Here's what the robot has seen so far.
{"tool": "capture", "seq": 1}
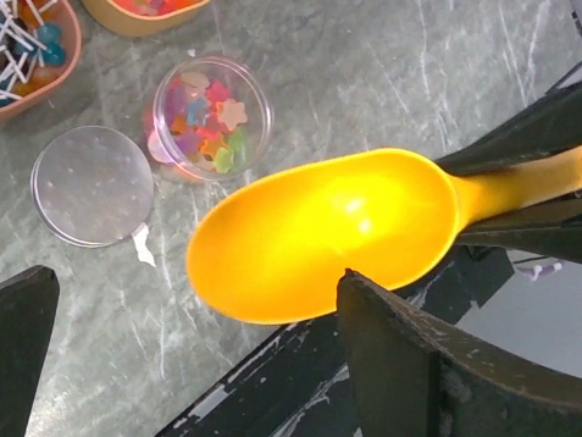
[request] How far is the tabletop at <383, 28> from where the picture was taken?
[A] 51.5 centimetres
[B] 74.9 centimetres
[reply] [A]
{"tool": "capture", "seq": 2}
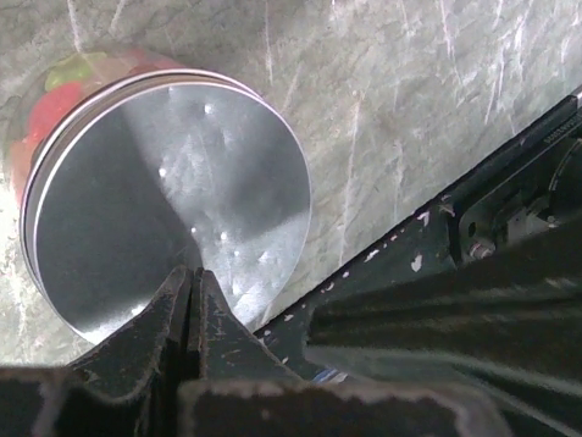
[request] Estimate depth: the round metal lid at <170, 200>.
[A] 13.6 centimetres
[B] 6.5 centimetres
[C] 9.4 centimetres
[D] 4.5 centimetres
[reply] [A]
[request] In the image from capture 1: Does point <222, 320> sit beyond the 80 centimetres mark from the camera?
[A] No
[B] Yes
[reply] [A]
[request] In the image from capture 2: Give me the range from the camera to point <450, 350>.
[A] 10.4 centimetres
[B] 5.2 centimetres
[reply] [A]
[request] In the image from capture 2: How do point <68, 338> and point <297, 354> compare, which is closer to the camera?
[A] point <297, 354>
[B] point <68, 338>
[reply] [B]
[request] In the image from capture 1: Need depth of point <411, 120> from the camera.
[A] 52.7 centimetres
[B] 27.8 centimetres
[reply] [A]
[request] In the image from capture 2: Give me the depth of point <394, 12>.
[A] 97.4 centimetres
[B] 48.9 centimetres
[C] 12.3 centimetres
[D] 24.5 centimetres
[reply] [D]
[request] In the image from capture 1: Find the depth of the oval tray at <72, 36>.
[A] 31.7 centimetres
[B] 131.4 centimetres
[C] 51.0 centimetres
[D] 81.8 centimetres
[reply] [A]
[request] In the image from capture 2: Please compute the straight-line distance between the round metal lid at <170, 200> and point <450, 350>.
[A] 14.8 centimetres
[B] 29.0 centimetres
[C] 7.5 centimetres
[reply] [C]
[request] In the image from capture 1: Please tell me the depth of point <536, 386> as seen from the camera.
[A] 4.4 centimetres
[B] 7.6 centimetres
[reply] [B]
